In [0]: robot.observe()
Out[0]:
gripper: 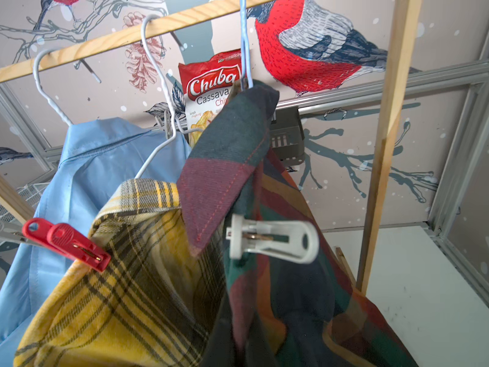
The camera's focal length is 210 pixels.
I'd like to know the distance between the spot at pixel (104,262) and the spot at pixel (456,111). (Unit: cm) The actual distance between the spot at pixel (104,262) and the spot at pixel (456,111) is close to 77.6 centimetres.
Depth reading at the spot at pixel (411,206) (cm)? In camera coordinates, the spot at pixel (411,206) has a depth of 69.0 centimetres.
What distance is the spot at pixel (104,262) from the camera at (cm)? The spot at pixel (104,262) has a depth from the camera of 12.8 centimetres.
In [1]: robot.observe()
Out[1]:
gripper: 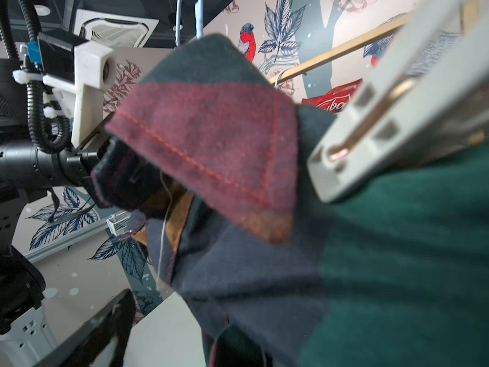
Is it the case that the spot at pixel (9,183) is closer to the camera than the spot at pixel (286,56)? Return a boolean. true
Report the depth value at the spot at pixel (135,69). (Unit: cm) The spot at pixel (135,69) appears at a camera distance of 82.3 centimetres.
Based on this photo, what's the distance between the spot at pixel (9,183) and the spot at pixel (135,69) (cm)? The actual distance between the spot at pixel (9,183) and the spot at pixel (135,69) is close to 77.0 centimetres.
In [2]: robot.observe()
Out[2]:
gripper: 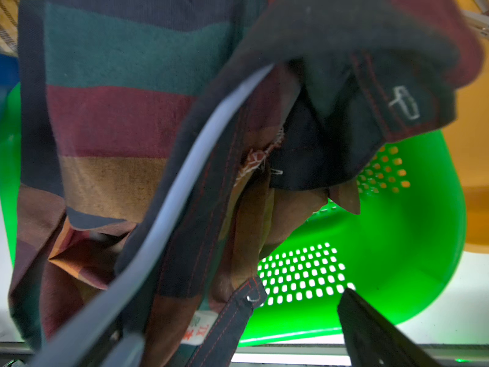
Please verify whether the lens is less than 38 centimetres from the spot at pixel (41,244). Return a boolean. true
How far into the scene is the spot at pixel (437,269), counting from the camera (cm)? The photo places the spot at pixel (437,269) at a depth of 12.5 centimetres.
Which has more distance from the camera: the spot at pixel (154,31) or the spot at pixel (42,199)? Comparing the spot at pixel (154,31) and the spot at pixel (42,199), the more distant object is the spot at pixel (42,199).
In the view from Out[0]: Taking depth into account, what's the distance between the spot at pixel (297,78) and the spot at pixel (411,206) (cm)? The straight-line distance between the spot at pixel (297,78) and the spot at pixel (411,206) is 54.1 centimetres.
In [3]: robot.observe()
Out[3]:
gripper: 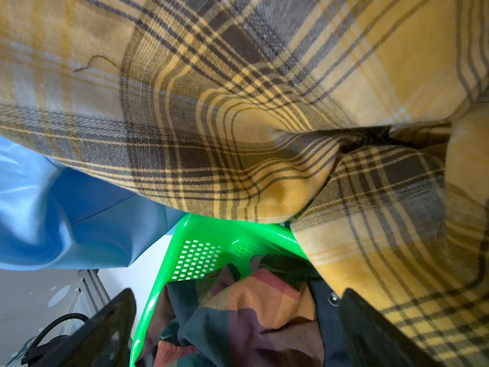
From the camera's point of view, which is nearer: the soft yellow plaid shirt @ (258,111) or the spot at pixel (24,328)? Depth-wise, of the soft yellow plaid shirt @ (258,111) and the spot at pixel (24,328), the nearer is the soft yellow plaid shirt @ (258,111).
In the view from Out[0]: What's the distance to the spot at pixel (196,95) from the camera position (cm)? The spot at pixel (196,95) is at a depth of 49.9 centimetres.
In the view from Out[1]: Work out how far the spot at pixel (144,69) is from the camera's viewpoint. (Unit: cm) The spot at pixel (144,69) appears at a camera distance of 84.9 centimetres.
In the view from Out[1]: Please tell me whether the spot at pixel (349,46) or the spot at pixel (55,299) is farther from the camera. Of the two, the spot at pixel (349,46) and the spot at pixel (55,299), the farther is the spot at pixel (55,299).
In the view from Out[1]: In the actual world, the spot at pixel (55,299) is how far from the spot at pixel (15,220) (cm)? The real-world distance between the spot at pixel (55,299) and the spot at pixel (15,220) is approximately 52.2 centimetres.
